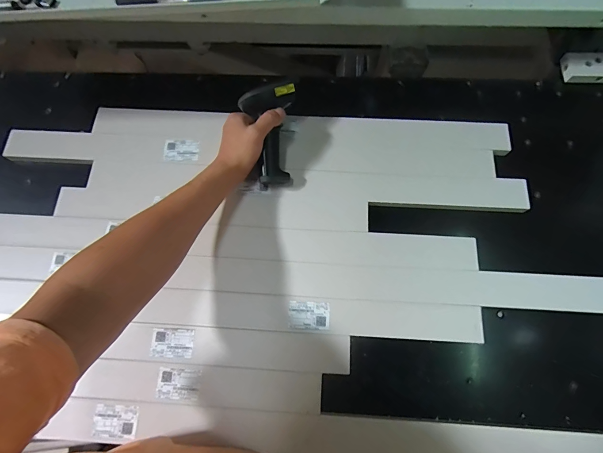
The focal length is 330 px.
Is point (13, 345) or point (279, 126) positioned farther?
point (279, 126)

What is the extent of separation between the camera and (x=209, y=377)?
1.475ft

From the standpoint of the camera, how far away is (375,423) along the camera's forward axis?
425mm

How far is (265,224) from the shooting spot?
0.503 meters

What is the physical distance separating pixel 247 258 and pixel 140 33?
2.319 ft

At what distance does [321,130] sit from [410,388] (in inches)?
16.07

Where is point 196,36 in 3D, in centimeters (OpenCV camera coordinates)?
(-26.9, -48.4, 83.9)

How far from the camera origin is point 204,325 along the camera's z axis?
46.7 centimetres

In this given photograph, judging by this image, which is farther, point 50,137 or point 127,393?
point 50,137

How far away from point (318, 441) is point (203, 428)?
0.150 meters

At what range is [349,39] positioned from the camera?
87.8cm

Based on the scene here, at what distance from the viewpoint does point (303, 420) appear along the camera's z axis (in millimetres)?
432

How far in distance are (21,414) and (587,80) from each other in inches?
34.53

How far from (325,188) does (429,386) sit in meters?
0.322

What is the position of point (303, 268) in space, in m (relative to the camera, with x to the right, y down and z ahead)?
(0.004, 0.063, 0.492)

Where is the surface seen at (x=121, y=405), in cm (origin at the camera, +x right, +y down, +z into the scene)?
(-24.2, 24.0, 44.1)

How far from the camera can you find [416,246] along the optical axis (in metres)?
0.495

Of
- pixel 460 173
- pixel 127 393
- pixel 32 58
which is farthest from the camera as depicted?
pixel 32 58

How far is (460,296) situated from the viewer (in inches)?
18.45

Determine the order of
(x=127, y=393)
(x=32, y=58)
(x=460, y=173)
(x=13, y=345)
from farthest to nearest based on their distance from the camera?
(x=32, y=58) > (x=460, y=173) > (x=127, y=393) > (x=13, y=345)

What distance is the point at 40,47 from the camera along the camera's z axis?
1.119 metres

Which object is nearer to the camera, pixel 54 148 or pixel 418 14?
pixel 418 14

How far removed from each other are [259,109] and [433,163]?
29.7cm
